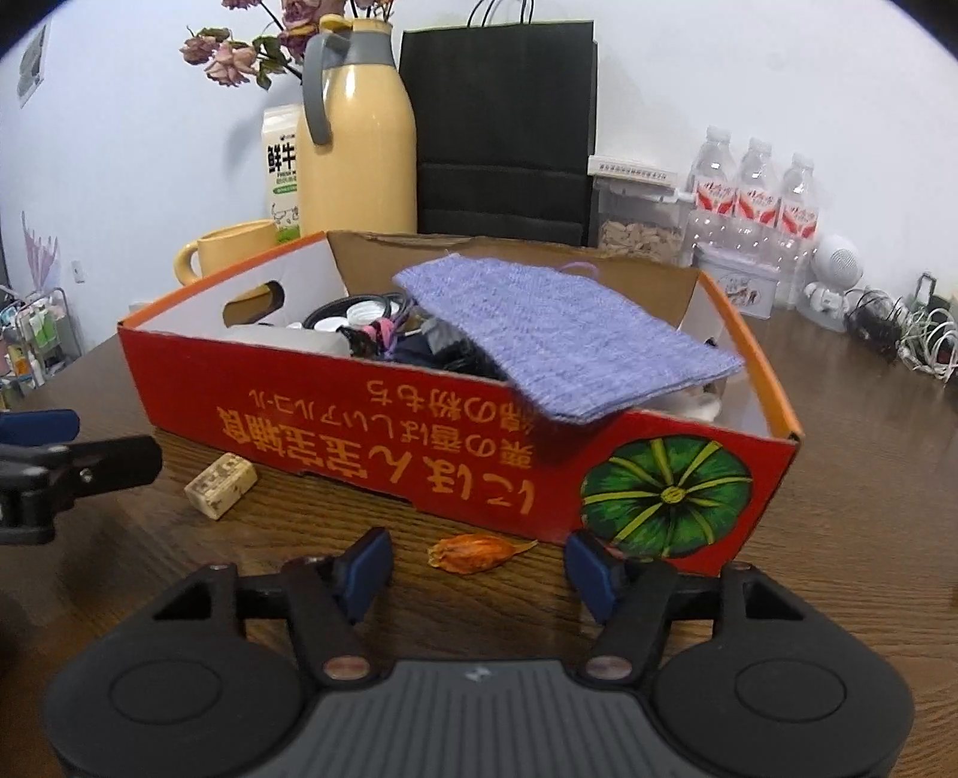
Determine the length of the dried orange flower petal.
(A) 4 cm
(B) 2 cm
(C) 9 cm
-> (A)
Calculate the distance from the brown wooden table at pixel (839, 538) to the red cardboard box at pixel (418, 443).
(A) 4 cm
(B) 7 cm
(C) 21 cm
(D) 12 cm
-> (C)
